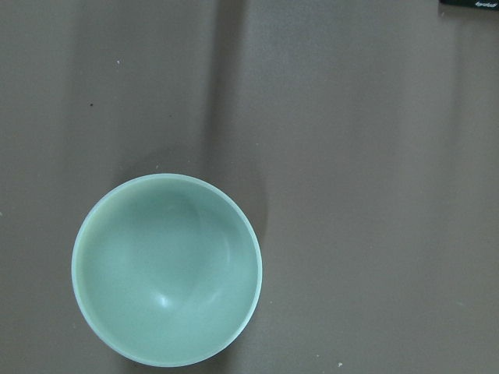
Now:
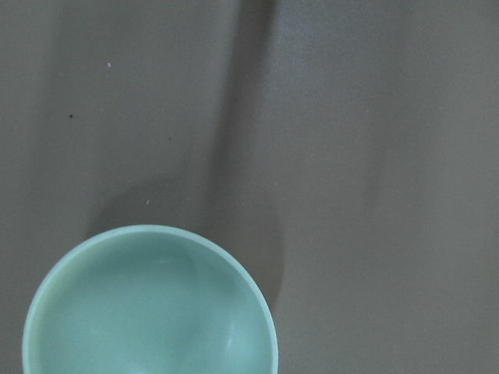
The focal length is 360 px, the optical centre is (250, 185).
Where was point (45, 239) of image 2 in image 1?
[79, 202]
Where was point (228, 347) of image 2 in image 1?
[229, 275]
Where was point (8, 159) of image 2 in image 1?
[45, 141]
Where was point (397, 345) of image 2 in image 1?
[362, 264]
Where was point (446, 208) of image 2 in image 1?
[392, 152]
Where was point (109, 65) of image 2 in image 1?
[118, 62]
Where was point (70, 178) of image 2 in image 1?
[95, 153]
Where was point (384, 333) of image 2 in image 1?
[351, 255]
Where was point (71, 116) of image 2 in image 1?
[91, 104]
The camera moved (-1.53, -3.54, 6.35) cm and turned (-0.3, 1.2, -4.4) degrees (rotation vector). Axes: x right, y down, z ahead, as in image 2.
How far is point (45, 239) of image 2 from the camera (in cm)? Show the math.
In image 1: (79, 202)
Lens distortion: small
Without the rotation = (79, 202) rotated by (0.3, -1.2, 4.4) degrees = (69, 187)
Disparity in y = 187 - 239 = -52 px
Pixels from centre = 187 - 185 = 2 px
Depth = (focal length * move down - pixels from centre * move ahead) / disparity = (360 * (-3.54) - 2 * 6.35) / (-52) = (-1274.4 - 12.7) / (-52) = -1287.1 / (-52) = 24.8 cm
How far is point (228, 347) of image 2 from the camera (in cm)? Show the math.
In image 1: (229, 275)
Lens distortion: small
Without the rotation = (229, 275) rotated by (0.3, -1.2, 4.4) degrees = (215, 271)
Disparity in y = 271 - 347 = -76 px
Pixels from centre = 271 - 185 = 86 px
Depth = (focal length * move down - pixels from centre * move ahead) / disparity = (360 * (-3.54) - 86 * 6.35) / (-76) = (-1274.4 - 546.1) / (-76) = -1820.5 / (-76) = 24.0 cm
